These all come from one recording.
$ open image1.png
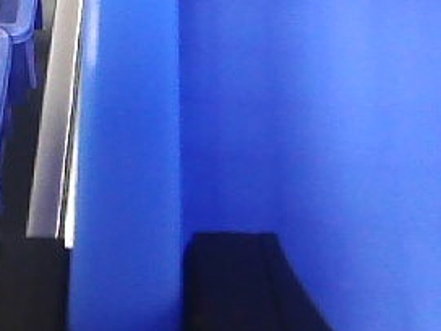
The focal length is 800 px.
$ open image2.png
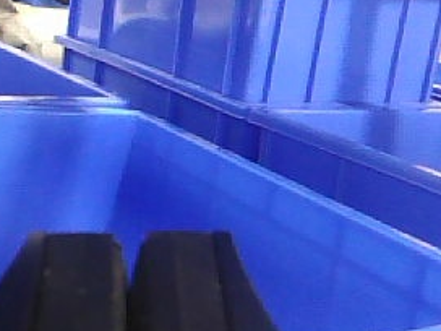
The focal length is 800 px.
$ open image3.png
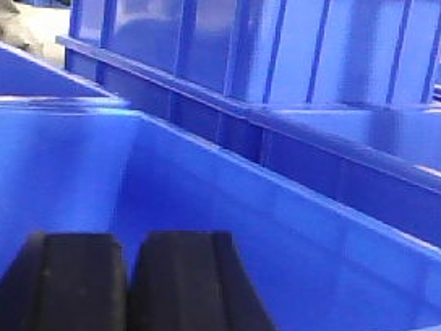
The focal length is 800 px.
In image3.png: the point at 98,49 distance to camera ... 1071 millimeters
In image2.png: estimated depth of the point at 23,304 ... 96 millimeters
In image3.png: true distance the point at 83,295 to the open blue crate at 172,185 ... 575 millimeters
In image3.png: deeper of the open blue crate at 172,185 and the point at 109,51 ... the point at 109,51
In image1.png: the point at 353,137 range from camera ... 288 millimeters
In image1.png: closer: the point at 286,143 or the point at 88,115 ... the point at 88,115
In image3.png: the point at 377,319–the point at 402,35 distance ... 531 millimeters
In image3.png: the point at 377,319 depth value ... 499 millimeters
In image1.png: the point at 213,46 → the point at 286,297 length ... 217 millimeters
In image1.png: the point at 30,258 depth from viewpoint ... 102 millimeters
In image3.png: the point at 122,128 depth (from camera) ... 716 millimeters
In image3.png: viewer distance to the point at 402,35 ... 956 millimeters
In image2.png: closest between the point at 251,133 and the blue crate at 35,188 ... the blue crate at 35,188
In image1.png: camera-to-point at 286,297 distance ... 98 millimeters
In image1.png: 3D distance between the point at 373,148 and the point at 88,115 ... 191 millimeters
